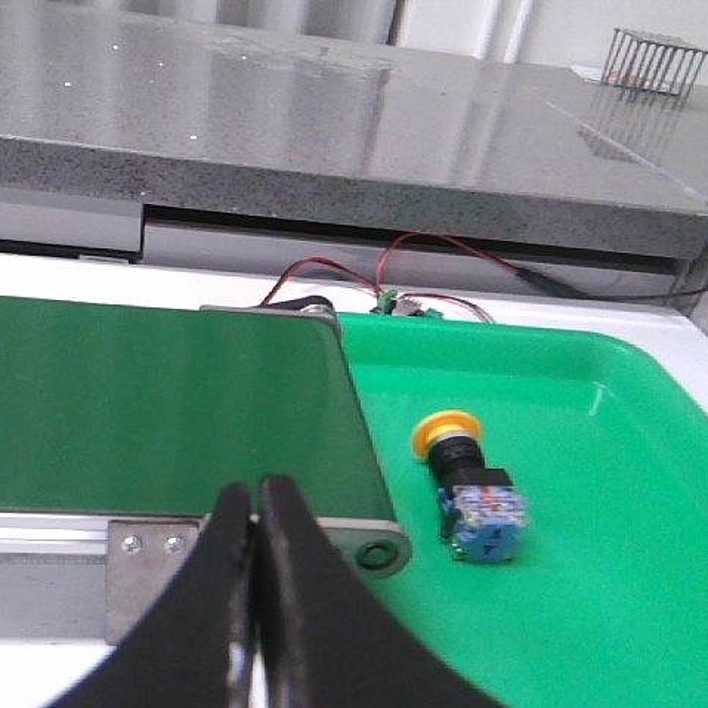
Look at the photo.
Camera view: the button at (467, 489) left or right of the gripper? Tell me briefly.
In this image, the button at (467, 489) sits on the gripper's right.

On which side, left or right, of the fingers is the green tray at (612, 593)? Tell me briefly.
Relative to the gripper, the green tray at (612, 593) is on the right.

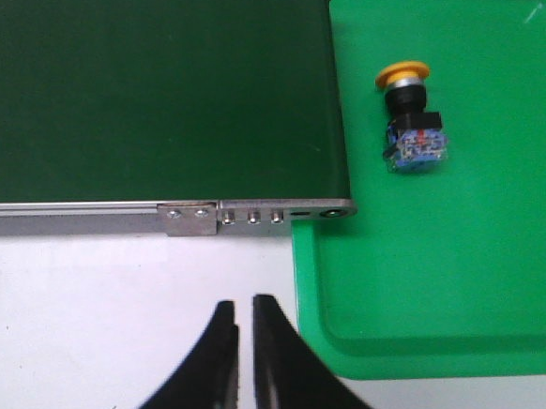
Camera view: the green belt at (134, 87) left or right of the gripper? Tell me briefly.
In this image, the green belt at (134, 87) sits on the gripper's left.

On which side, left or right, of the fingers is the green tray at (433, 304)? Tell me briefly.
Relative to the gripper, the green tray at (433, 304) is on the right.

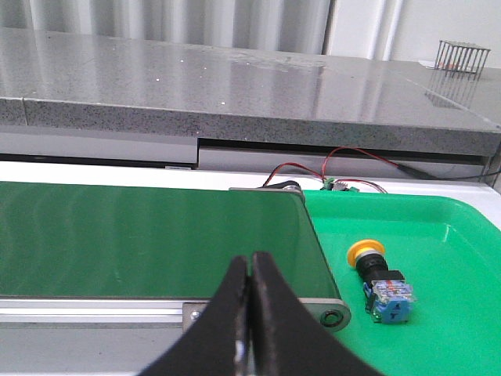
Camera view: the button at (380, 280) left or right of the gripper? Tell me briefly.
In this image, the button at (380, 280) sits on the gripper's right.

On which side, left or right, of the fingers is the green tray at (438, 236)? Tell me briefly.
Relative to the gripper, the green tray at (438, 236) is on the right.

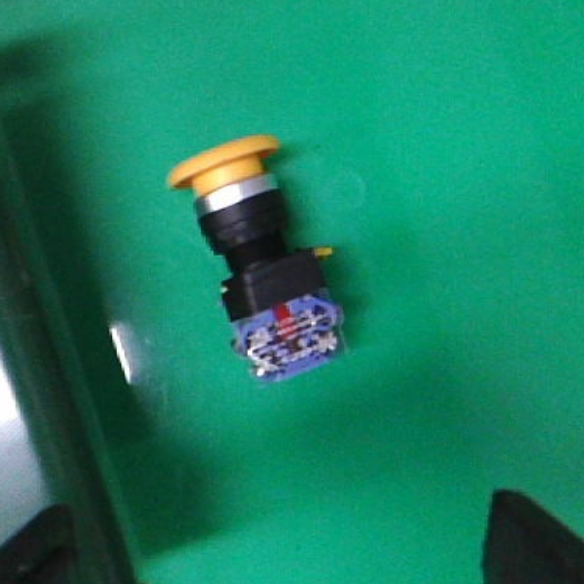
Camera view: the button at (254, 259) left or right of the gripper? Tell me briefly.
In this image, the button at (254, 259) sits on the gripper's left.

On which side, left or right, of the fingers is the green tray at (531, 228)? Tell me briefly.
Relative to the gripper, the green tray at (531, 228) is on the right.

